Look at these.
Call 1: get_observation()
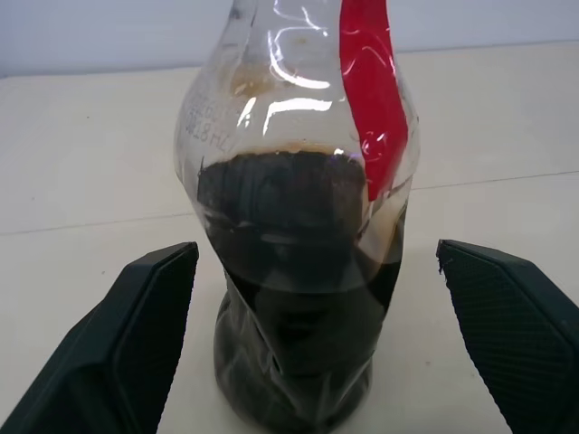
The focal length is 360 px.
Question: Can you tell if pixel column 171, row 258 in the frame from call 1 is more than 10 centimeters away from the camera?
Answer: No

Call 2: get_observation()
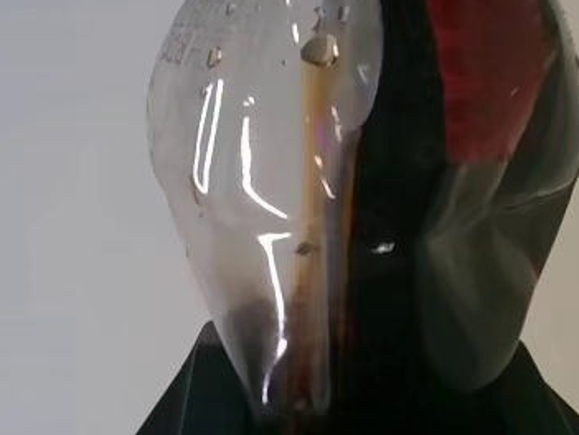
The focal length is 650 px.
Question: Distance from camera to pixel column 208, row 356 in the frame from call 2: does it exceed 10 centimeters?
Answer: No

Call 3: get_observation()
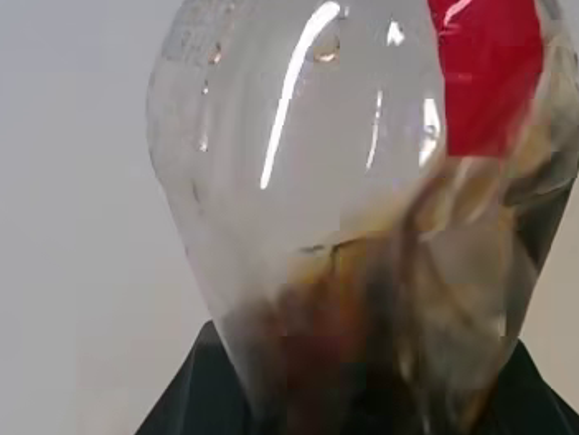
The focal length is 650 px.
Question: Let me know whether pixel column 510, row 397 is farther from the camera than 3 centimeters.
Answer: Yes

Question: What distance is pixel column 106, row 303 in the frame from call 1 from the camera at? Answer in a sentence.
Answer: The camera sees pixel column 106, row 303 in the frame from call 1 at a depth of 6.7 centimeters.

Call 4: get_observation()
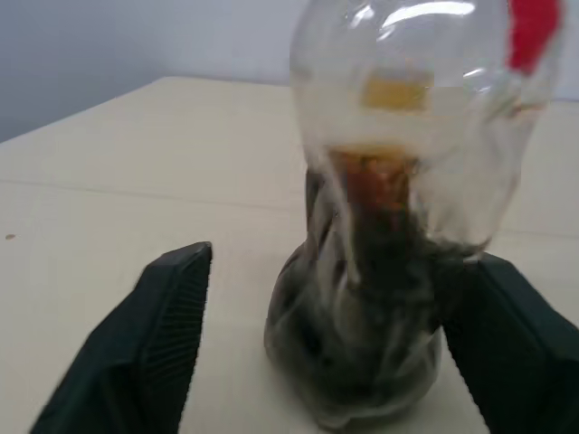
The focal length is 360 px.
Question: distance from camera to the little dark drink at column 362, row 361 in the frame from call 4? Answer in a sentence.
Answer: The estimated depth of the little dark drink at column 362, row 361 in the frame from call 4 from the camera is 8.6 centimeters.

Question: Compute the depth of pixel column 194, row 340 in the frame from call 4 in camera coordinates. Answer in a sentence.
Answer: Pixel column 194, row 340 in the frame from call 4 sits 7.9 centimeters from the camera.

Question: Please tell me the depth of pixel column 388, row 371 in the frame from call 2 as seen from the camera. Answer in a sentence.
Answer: From the lens, pixel column 388, row 371 in the frame from call 2 is about 6.2 centimeters away.

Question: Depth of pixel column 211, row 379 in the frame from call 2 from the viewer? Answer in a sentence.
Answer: Pixel column 211, row 379 in the frame from call 2 appears at a camera distance of 6.9 centimeters.

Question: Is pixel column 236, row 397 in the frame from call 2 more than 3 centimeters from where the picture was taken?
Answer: Yes

